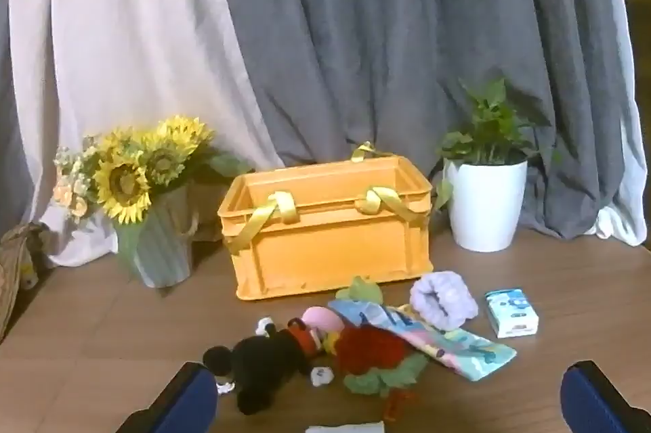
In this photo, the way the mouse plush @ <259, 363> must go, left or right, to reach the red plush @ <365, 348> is right.
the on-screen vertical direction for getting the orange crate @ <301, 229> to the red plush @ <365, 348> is down
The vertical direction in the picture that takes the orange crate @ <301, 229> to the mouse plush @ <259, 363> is down.
